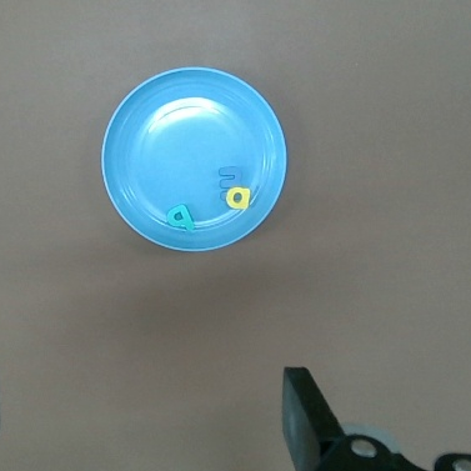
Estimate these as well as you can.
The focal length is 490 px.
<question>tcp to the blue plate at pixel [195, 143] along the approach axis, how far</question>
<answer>0.380 m</answer>
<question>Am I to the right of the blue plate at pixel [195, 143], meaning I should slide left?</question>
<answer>no</answer>
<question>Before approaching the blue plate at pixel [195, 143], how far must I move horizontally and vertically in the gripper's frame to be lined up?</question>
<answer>0.035 m to the right, 0.087 m up</answer>
